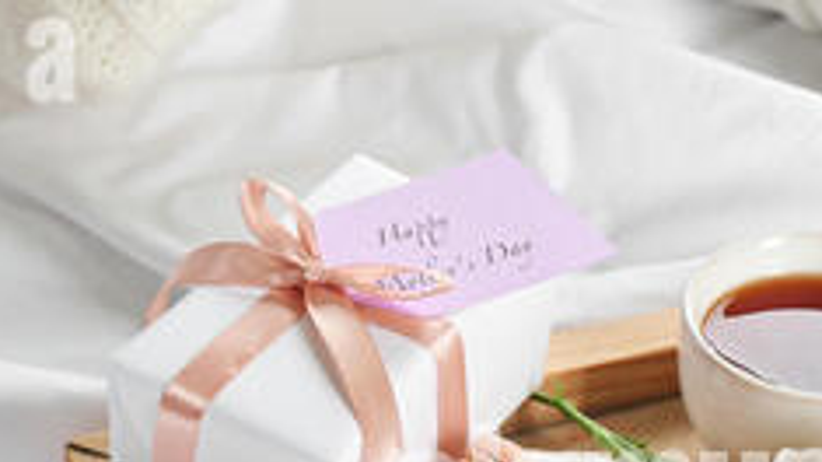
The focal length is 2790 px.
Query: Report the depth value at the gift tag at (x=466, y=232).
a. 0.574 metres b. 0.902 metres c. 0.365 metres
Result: b
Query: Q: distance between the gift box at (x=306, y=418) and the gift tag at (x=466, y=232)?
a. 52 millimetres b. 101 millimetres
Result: b
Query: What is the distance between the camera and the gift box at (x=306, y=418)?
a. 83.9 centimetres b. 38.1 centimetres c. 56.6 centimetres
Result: a
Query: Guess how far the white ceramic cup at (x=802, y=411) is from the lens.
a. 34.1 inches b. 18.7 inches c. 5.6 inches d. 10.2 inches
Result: a
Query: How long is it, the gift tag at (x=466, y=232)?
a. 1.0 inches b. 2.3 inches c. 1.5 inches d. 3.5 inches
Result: d
